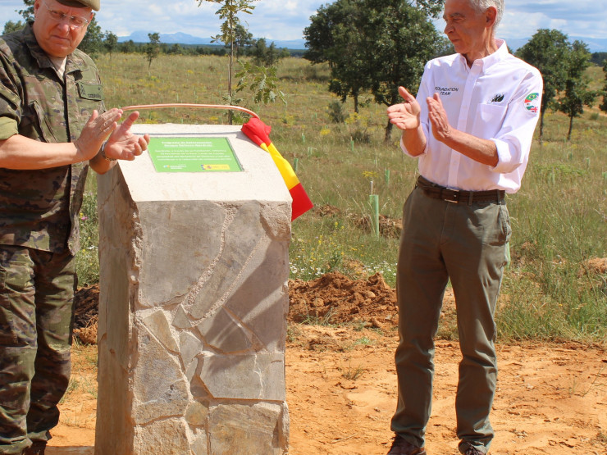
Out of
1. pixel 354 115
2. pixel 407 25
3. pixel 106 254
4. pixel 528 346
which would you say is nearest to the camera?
pixel 106 254

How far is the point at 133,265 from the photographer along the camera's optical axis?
2.84 metres

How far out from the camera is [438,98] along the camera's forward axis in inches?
119

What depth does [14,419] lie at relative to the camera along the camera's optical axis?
2.72m

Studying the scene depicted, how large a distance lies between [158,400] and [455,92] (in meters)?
1.87

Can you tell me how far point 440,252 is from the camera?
3390mm

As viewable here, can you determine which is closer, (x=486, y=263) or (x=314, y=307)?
(x=486, y=263)

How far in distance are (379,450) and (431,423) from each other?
0.46 metres

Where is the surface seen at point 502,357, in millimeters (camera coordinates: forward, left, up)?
(5331, -1392, -912)

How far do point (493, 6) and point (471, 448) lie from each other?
1.98 m

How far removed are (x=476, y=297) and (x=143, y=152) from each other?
62.6 inches

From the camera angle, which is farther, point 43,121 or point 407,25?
point 407,25

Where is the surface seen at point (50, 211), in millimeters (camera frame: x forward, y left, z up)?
(2762, 980, 60)

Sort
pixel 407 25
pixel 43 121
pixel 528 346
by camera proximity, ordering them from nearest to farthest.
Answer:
pixel 43 121
pixel 528 346
pixel 407 25

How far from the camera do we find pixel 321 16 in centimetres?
5167

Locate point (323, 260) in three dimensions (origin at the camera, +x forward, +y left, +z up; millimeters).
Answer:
(7242, -191, -321)

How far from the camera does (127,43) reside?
2503 inches

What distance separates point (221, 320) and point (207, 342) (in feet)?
0.33

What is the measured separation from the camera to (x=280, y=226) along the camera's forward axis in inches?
119

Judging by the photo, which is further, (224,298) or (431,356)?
(431,356)

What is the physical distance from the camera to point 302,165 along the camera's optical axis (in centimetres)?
1519

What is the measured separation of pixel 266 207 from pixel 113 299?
813 millimetres

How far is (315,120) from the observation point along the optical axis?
1166 inches
